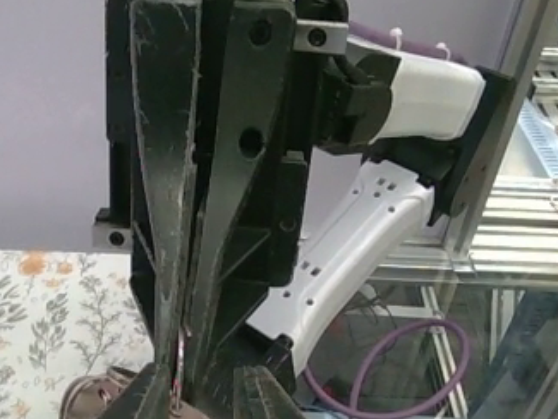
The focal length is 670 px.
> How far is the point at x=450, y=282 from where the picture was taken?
about 80.1 centimeters
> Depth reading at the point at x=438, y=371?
about 65.6 centimeters
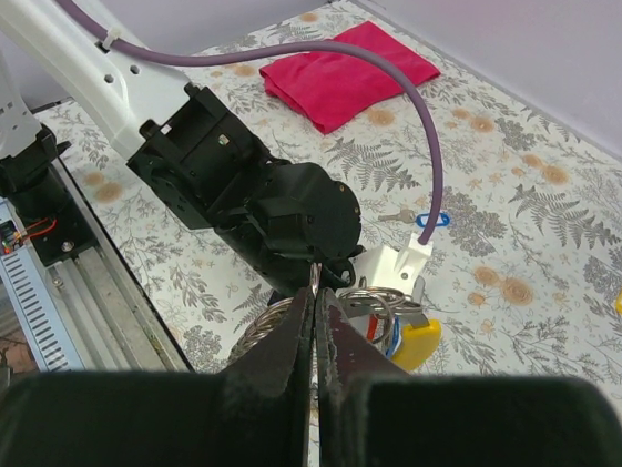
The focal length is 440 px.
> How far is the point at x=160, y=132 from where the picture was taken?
about 29.0 centimeters
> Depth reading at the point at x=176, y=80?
about 30.6 centimeters
